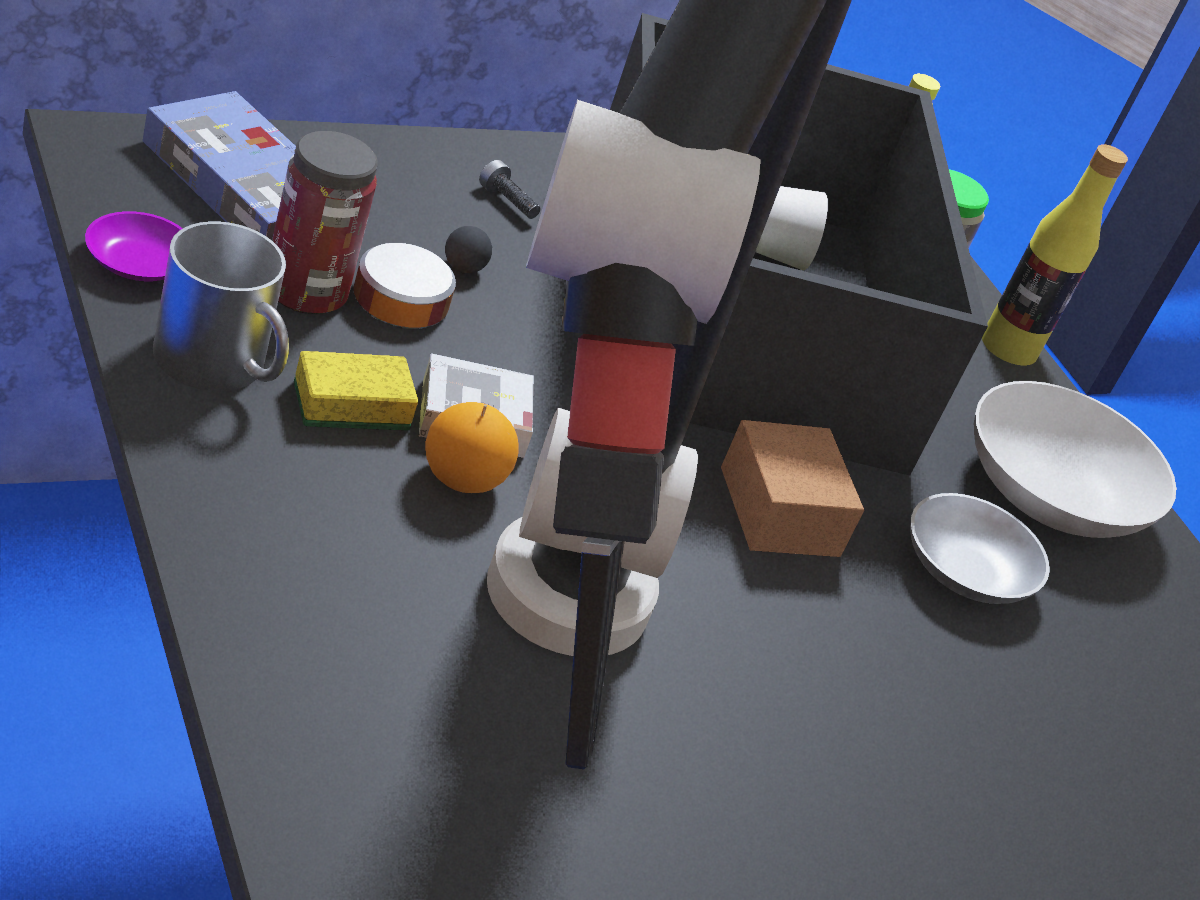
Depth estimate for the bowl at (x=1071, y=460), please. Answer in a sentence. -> The bowl at (x=1071, y=460) is at a depth of 1.74 metres.
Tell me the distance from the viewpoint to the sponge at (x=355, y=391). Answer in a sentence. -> The distance between the camera and the sponge at (x=355, y=391) comes out to 1.48 metres.
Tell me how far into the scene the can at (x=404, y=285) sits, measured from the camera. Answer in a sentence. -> The can at (x=404, y=285) has a depth from the camera of 1.60 metres.
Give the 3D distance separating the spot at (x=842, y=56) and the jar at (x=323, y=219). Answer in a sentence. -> The vector from the spot at (x=842, y=56) to the jar at (x=323, y=219) has a length of 2.79 metres.
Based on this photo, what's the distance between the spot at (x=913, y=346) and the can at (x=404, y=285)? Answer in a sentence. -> The segment joining the spot at (x=913, y=346) and the can at (x=404, y=285) has a length of 0.43 metres.
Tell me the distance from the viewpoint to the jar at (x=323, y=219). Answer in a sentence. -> The range from the camera to the jar at (x=323, y=219) is 1.52 metres.
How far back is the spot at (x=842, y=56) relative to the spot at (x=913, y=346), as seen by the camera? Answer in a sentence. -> From the viewpoint, the spot at (x=842, y=56) is farther than the spot at (x=913, y=346) by approximately 2.54 metres.
